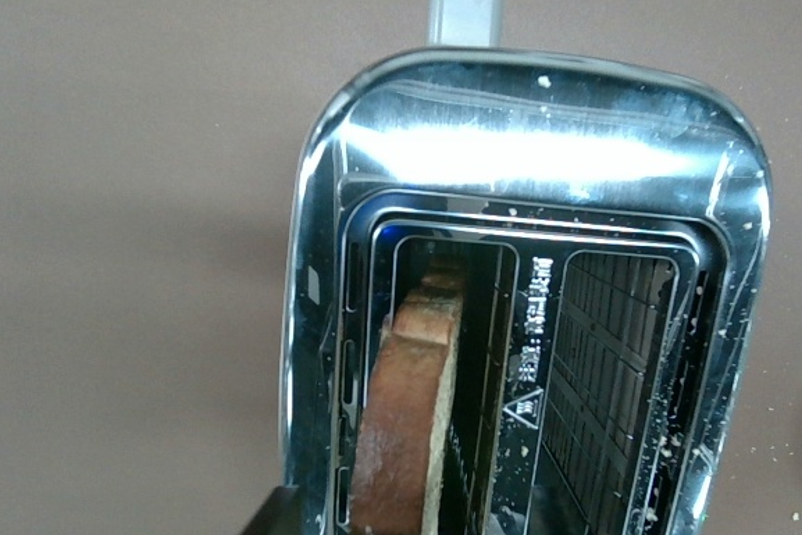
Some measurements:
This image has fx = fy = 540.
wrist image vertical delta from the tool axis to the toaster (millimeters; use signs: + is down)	-96
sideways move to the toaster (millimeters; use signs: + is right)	53
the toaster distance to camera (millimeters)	157
